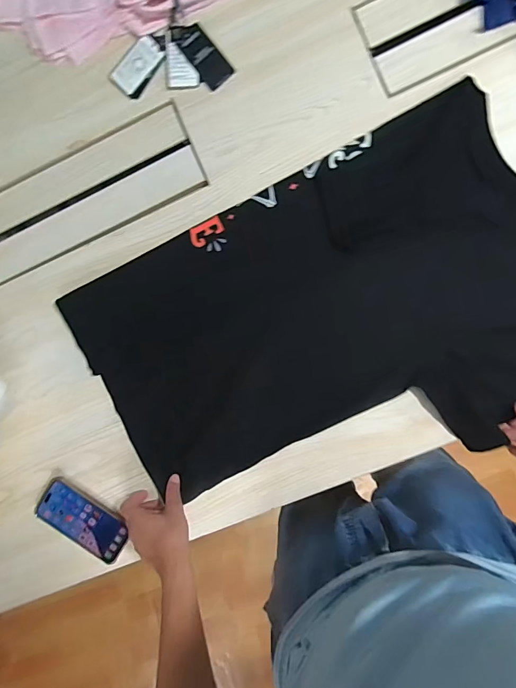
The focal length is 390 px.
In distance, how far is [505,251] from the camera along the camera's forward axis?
0.572 metres

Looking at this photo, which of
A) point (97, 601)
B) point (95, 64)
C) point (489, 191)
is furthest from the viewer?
point (97, 601)

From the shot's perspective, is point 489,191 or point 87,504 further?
point 87,504

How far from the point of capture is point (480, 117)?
571 mm

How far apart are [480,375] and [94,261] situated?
640 millimetres

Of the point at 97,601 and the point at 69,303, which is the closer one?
the point at 69,303

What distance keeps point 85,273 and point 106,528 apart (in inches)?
17.12

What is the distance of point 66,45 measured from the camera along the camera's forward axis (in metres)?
0.625

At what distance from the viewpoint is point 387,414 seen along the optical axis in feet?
2.003

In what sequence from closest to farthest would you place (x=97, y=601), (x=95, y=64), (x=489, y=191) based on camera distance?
(x=489, y=191) → (x=95, y=64) → (x=97, y=601)

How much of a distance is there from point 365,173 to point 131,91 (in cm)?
39.8

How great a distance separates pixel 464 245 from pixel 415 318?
12.9cm

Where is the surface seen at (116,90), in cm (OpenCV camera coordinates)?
(-23.1, -41.3, 63.2)

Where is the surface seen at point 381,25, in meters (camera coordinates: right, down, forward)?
(0.188, -0.487, 0.592)

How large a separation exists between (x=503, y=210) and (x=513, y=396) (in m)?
0.275

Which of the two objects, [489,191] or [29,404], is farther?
[29,404]

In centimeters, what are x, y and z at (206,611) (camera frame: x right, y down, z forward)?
(-18.8, 97.2, 140.9)

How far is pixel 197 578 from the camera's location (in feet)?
4.611

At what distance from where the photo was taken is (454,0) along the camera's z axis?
579 mm

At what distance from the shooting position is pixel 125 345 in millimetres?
635

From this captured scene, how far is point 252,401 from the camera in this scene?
69.1cm

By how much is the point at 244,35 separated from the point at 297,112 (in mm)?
141

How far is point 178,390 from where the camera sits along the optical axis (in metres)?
0.666
